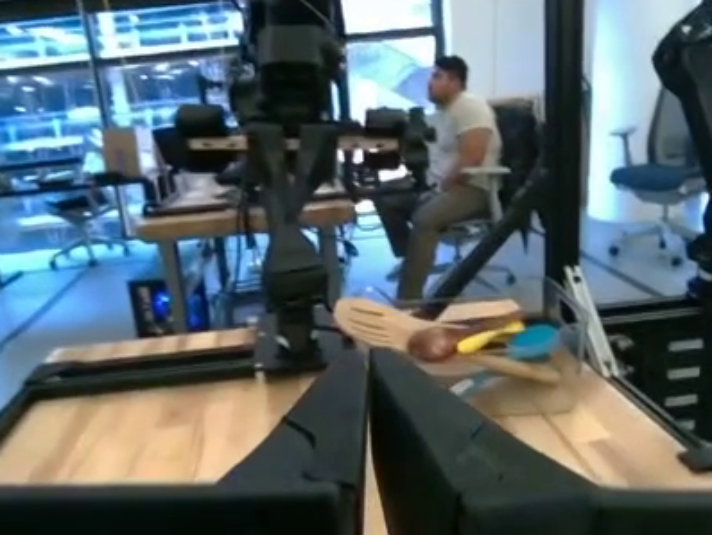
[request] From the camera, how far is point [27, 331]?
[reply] Estimated at 336.5 cm.
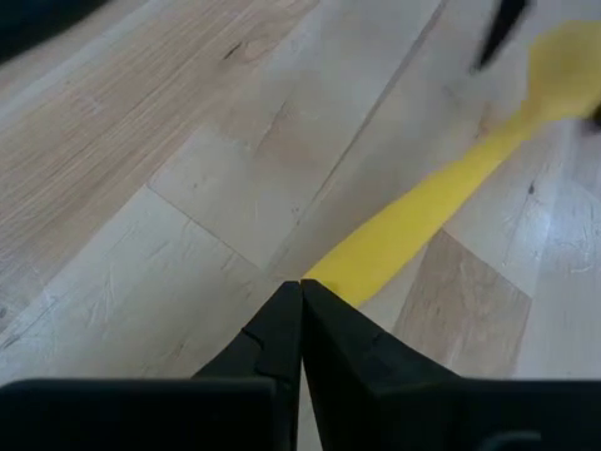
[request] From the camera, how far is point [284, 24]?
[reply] Estimated at 15.8 cm.
